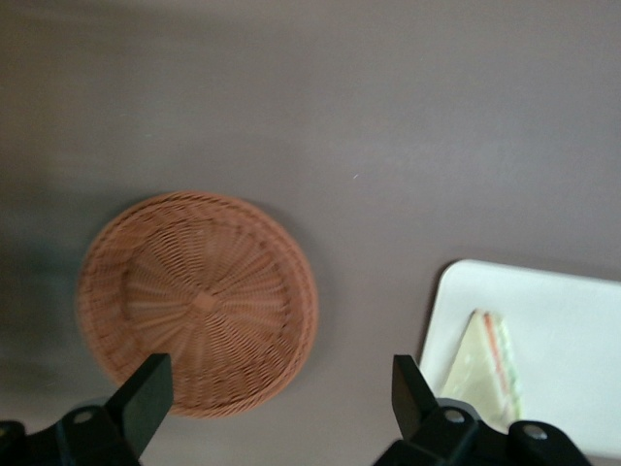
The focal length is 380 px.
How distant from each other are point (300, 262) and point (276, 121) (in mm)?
178

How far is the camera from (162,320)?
1.640 ft

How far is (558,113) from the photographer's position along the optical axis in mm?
478

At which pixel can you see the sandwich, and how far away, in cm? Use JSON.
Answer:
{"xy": [485, 365], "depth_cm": 53.9}

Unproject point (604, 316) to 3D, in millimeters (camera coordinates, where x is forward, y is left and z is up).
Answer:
(532, -415, -112)

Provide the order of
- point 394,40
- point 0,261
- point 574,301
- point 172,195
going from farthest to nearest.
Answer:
point 574,301 → point 0,261 → point 394,40 → point 172,195

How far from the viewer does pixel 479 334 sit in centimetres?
52.9

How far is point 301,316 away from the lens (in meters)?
0.469

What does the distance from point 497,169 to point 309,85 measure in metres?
0.266

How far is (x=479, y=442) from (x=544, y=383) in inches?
22.09

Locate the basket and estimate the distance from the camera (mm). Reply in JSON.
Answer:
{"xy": [198, 302], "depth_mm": 496}

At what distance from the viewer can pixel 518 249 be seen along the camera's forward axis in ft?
1.675

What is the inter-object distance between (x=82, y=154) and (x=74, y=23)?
151 mm

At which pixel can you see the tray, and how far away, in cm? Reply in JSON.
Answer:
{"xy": [563, 320], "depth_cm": 53.1}

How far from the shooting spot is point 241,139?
1.545 feet

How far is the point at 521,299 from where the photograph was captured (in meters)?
0.522

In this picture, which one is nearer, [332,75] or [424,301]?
[332,75]

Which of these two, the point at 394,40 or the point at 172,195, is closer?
the point at 172,195

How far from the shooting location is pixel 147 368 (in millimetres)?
133

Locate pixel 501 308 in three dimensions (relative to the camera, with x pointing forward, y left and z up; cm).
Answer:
(52.3, -26.3, -9.8)
